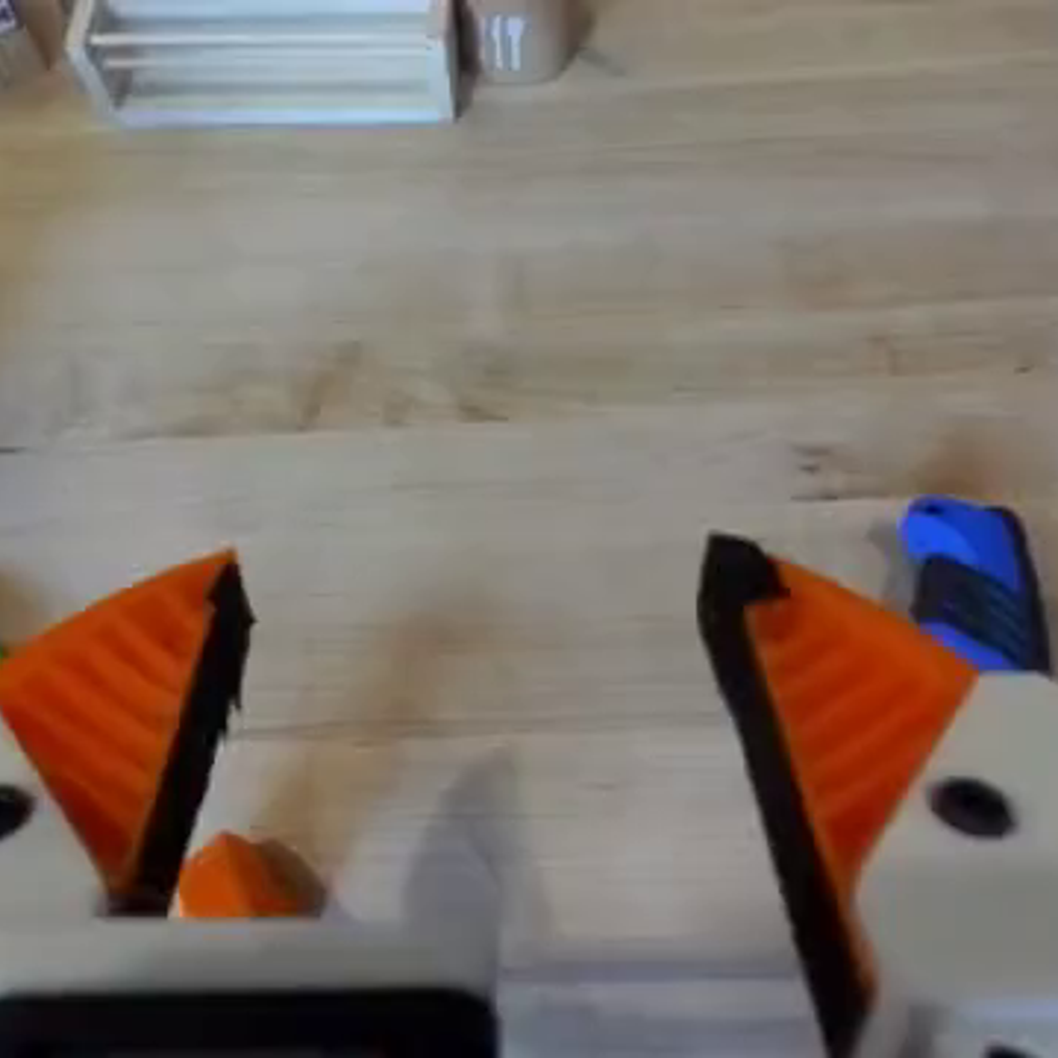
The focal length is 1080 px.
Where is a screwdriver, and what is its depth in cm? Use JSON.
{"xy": [968, 577], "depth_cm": 38.8}
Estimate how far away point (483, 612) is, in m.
0.432
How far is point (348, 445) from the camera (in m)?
0.460
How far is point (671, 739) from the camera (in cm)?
41.0
